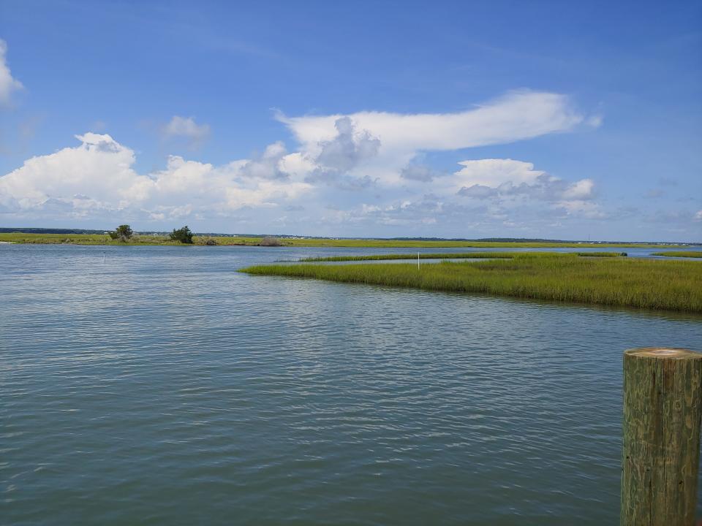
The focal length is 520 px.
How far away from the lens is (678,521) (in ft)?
16.1

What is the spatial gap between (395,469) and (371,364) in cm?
790

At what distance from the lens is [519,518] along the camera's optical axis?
8.02 m

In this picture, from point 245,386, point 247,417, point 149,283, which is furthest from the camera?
point 149,283

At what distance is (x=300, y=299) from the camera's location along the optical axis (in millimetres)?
36312

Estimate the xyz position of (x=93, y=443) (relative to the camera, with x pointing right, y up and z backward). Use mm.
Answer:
(-5131, -3613, -10469)

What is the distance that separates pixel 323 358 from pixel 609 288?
25.1 metres

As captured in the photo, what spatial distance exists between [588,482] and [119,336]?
18694mm

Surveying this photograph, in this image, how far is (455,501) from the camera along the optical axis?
8.48m

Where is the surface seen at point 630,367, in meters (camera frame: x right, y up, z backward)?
(2.65, -0.99, -4.96)

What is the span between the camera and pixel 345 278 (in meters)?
50.8

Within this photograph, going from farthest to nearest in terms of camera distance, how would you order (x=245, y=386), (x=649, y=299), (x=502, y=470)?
(x=649, y=299)
(x=245, y=386)
(x=502, y=470)

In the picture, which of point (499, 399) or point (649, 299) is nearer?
point (499, 399)

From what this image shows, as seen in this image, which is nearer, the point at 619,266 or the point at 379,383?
the point at 379,383

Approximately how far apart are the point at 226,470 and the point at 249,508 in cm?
134

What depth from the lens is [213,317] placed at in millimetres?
27547

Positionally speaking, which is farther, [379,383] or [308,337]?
[308,337]

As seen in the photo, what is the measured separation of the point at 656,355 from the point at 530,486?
202 inches

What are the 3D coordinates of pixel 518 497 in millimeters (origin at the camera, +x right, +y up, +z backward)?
(2750, -3858, -8633)

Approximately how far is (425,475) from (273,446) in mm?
3059

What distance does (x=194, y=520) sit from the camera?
25.7 feet

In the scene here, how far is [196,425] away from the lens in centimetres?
1148

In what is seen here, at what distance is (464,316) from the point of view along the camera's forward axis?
28.6 meters
